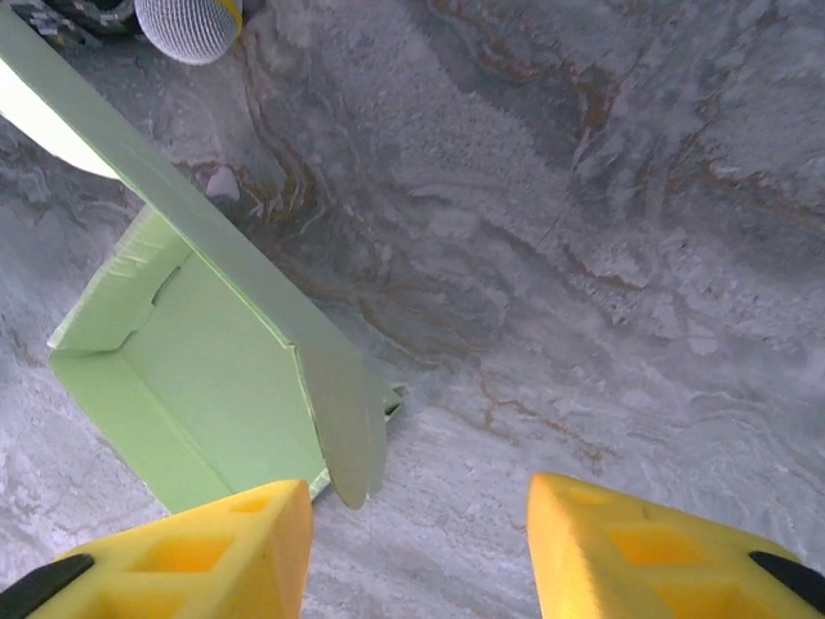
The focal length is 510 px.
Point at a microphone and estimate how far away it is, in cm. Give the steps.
Pixel: (194, 31)
Edge pixels: (143, 32), (240, 32)
Apparent size = 240 - 143 = 97 px
Real size ~ 4.7 cm
Distance from the camera = focal length * real size / apparent size = 510 * 4.7 / 97 = 24.7 cm
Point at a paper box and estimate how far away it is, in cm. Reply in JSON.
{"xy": [224, 387], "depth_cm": 27.5}
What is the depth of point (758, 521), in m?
0.214
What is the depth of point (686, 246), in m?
0.225
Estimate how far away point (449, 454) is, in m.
0.247
